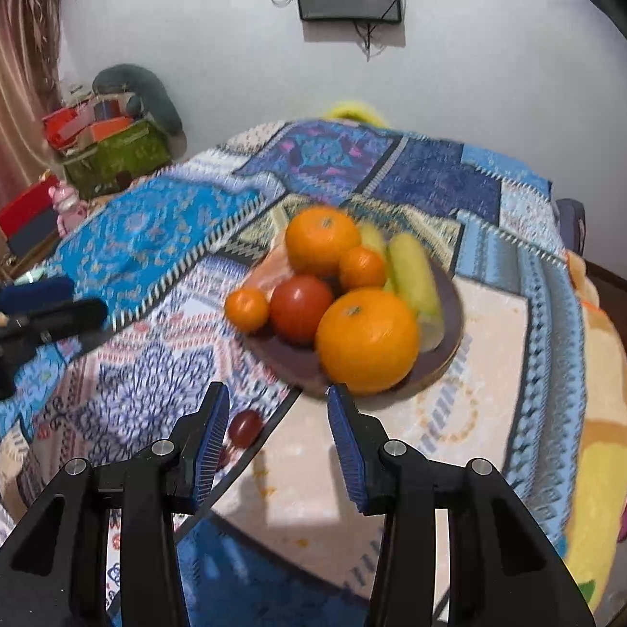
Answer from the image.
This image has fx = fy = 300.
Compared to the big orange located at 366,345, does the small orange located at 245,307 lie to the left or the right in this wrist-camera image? left
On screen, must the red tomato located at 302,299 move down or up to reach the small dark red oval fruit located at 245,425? down
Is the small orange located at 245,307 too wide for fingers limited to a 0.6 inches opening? Yes.
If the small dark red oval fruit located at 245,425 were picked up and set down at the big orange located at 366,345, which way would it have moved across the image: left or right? right
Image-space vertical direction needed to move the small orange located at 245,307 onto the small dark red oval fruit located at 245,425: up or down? down
